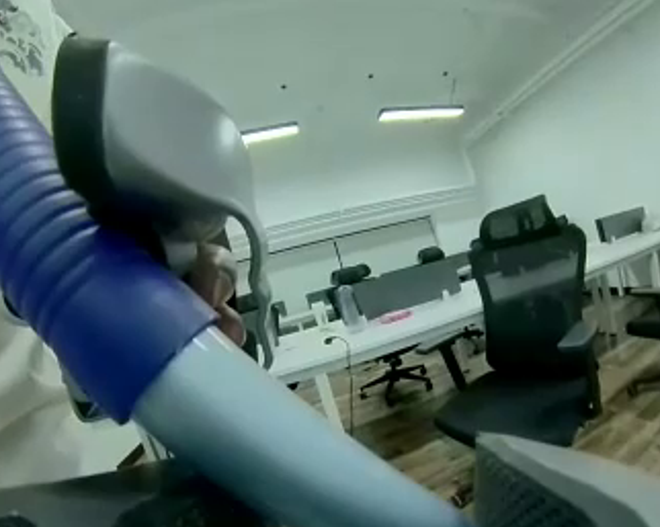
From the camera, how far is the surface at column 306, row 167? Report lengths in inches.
208.1 inches
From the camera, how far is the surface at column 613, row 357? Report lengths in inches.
74.8 inches
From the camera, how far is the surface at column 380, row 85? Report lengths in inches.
172.9 inches
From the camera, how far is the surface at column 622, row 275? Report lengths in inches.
123.5 inches
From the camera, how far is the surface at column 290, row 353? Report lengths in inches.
67.6 inches
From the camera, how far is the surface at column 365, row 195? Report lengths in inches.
214.1 inches
